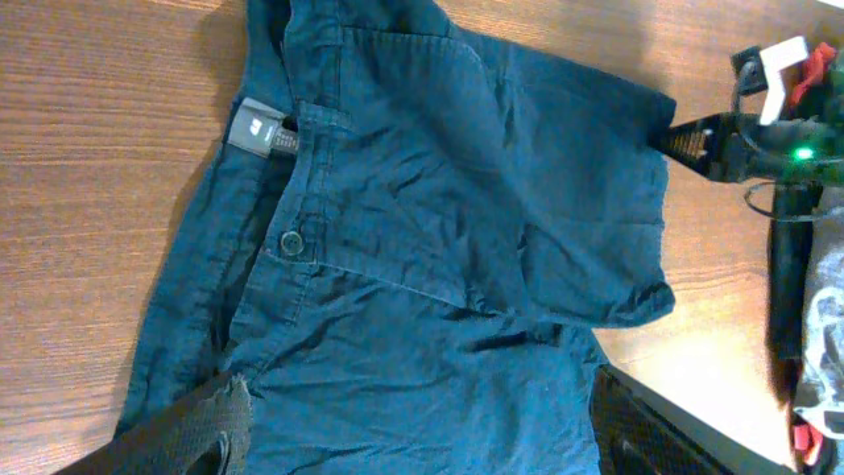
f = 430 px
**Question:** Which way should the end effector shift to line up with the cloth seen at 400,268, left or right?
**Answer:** Going by the photo, left.

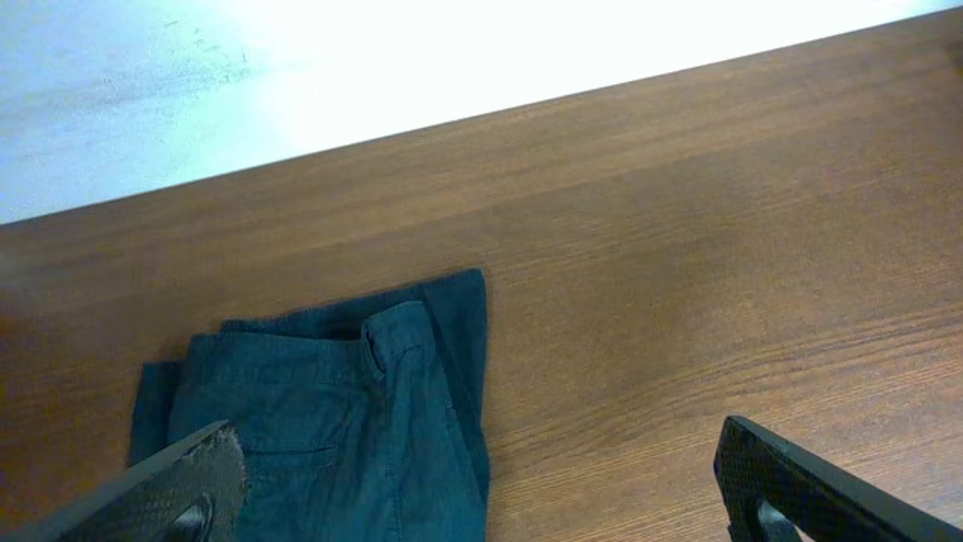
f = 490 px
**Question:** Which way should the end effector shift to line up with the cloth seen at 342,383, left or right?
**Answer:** Going by the photo, left.

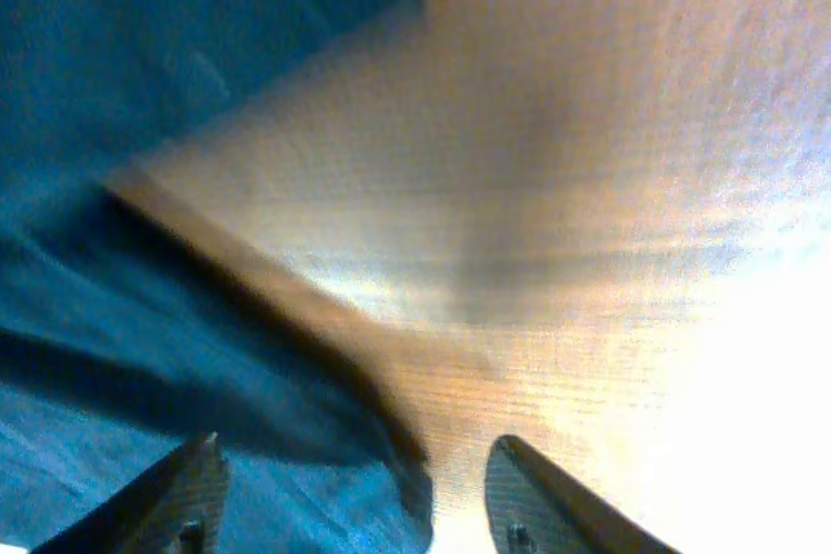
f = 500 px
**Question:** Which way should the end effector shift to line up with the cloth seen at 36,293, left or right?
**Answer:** Going by the photo, left.

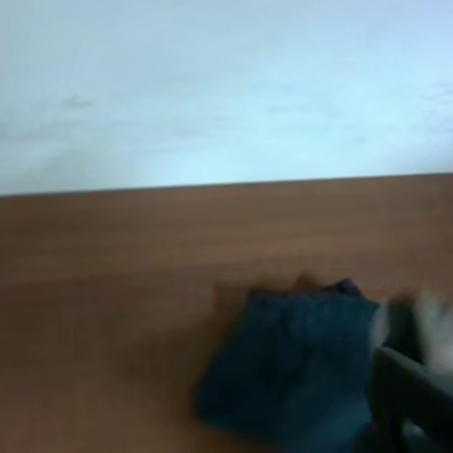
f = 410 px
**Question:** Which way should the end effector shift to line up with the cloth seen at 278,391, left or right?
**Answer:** Going by the photo, right.

